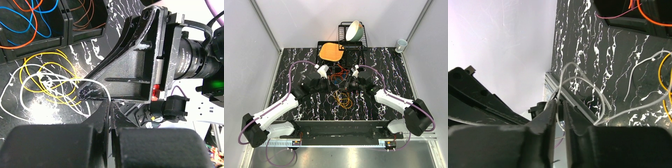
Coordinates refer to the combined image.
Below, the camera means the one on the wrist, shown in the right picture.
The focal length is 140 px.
What depth does the camera see the spot at pixel (525,85) at?
[A] 161.7cm
[B] 76.5cm
[B] 76.5cm
depth of the spot at pixel (645,16)
[A] 5.9cm
[B] 3.3cm
[C] 18.2cm
[D] 10.3cm
[C] 18.2cm
How much is the distance from the spot at pixel (642,5) to the spot at pixel (593,161)?
[A] 45.8cm
[B] 21.1cm
[C] 31.1cm
[D] 67.6cm
[B] 21.1cm
How far is the spot at pixel (525,85) located from the spot at pixel (535,80)?
[A] 9.4cm
[B] 5.7cm
[B] 5.7cm
